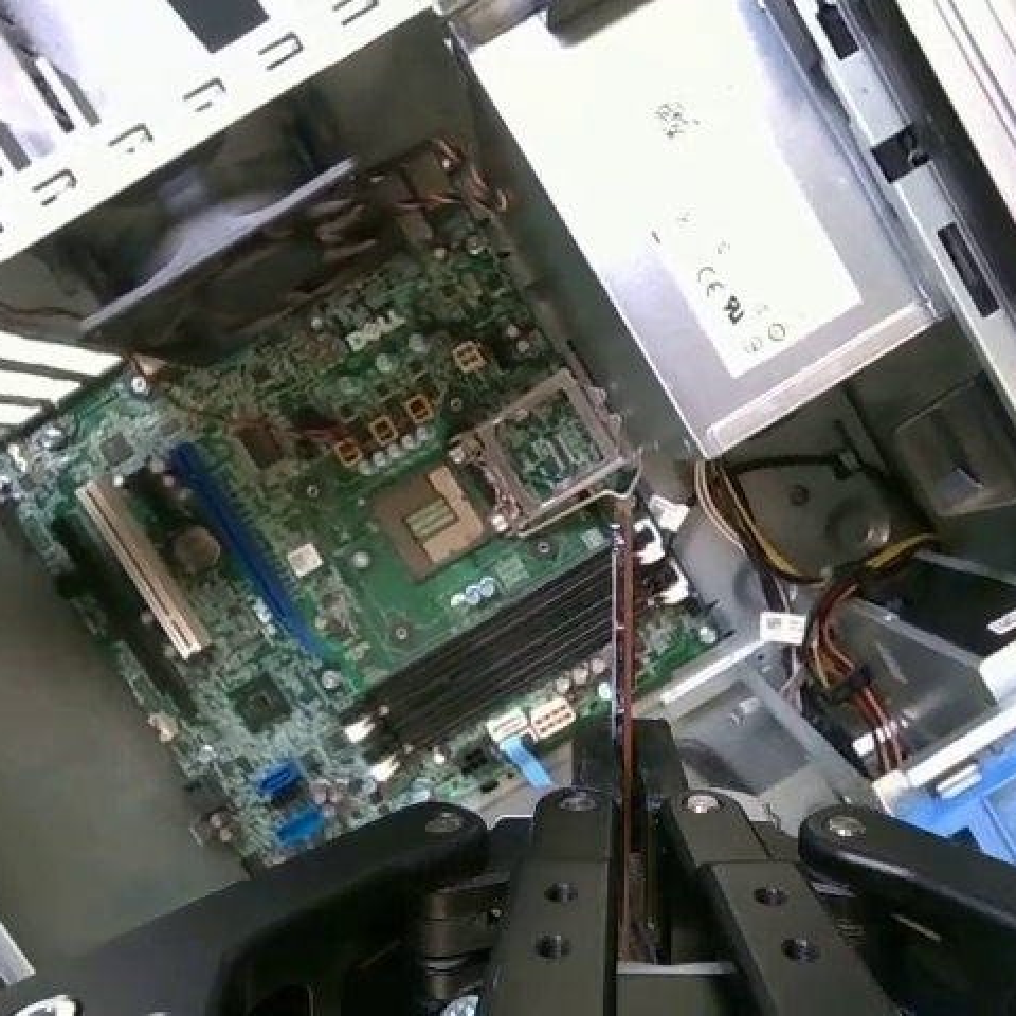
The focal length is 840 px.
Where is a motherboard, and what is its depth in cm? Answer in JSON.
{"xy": [329, 540], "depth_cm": 37.7}
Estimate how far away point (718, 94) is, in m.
0.228
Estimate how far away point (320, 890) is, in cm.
9.3
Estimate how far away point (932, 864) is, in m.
0.097
